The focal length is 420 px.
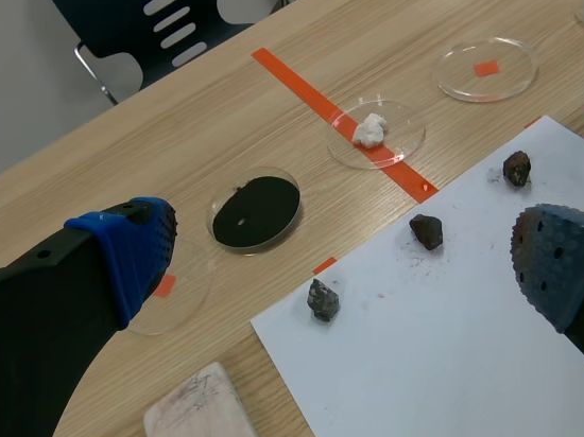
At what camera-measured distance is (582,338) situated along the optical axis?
84 mm

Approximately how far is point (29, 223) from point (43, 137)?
0.726 m

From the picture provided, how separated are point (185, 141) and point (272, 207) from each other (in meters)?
0.162

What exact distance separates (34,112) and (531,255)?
46.64 inches

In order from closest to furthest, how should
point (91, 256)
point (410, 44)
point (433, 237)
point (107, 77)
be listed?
point (91, 256) < point (433, 237) < point (410, 44) < point (107, 77)

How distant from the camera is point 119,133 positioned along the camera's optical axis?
1.696 feet

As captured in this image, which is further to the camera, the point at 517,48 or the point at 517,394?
the point at 517,48

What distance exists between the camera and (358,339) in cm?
28.6

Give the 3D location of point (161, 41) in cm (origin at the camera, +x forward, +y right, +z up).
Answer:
(112.0, -35.0, 47.7)

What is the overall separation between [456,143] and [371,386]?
21.9cm

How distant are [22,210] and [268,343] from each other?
1.169ft

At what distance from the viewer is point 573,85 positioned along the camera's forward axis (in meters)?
0.363

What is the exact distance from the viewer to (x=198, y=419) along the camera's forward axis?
0.886 feet

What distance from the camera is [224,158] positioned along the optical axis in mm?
435

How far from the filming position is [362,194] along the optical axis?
35.8 cm

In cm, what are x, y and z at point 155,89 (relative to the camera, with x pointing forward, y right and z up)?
(55.2, -18.1, 17.1)

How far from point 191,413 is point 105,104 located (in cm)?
106.5

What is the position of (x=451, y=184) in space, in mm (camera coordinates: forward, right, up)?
(337, 130, 28)

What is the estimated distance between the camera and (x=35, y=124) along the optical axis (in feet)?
3.409

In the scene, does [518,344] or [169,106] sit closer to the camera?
[518,344]

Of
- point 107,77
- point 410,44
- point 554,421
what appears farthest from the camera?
point 107,77

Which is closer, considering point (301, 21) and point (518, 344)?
point (518, 344)

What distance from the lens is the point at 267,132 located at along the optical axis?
440 mm
